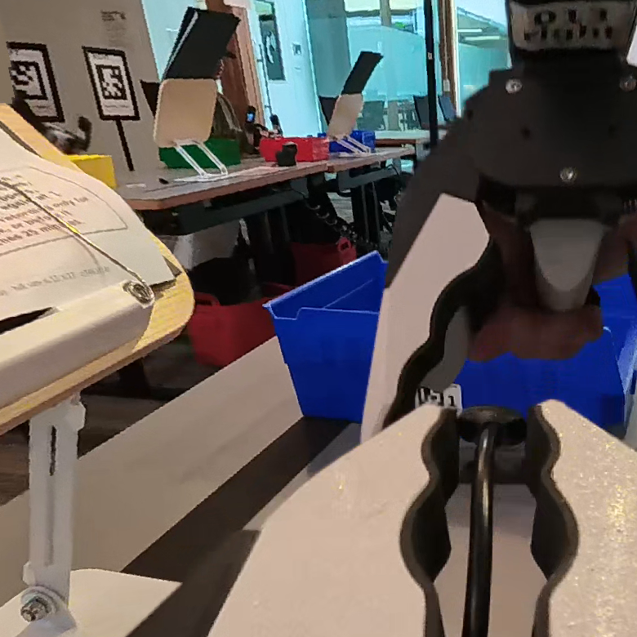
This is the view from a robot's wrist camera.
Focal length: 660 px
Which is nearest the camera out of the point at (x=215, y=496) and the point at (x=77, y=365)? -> the point at (x=77, y=365)
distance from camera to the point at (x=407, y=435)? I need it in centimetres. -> approximately 11.2cm
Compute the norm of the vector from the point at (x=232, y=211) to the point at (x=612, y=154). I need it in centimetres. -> approximately 259.9cm
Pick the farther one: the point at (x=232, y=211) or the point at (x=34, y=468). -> the point at (x=232, y=211)
